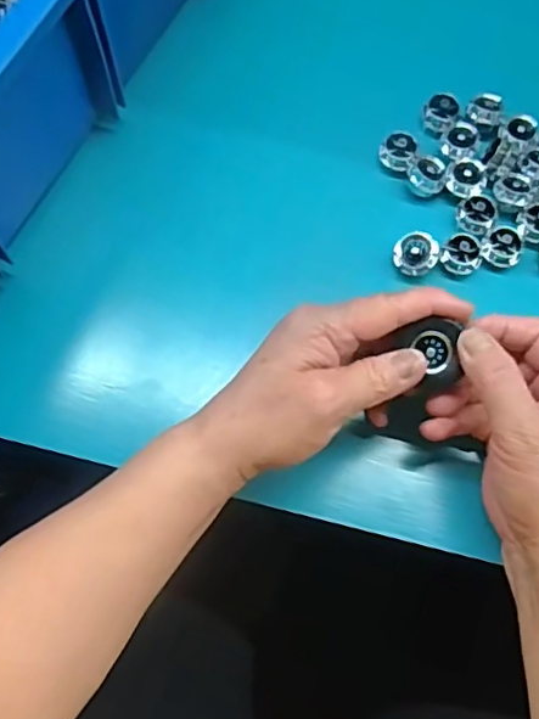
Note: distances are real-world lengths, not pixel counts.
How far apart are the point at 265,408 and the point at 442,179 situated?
0.210 m

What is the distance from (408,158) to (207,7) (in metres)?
0.188

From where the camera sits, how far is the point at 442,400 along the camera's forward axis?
35.0 centimetres

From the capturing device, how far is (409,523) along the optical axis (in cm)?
36.8

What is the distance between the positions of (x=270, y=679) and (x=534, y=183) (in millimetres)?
416

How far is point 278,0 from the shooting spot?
1.761 feet

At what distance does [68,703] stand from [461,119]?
1.335 ft

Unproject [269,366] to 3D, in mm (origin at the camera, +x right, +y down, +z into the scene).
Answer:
(1, 5, 327)

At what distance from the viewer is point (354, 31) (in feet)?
1.813

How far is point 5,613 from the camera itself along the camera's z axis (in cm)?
29.3

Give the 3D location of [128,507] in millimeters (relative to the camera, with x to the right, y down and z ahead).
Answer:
(-64, 70, 316)

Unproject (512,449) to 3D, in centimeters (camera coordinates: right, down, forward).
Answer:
(11.2, 4.2, 30.8)

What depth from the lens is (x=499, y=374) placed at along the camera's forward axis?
32.0 centimetres

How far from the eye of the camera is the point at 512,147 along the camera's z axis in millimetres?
443

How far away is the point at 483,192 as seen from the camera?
436 millimetres

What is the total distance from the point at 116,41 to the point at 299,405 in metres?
0.253

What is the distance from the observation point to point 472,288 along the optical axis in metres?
0.420
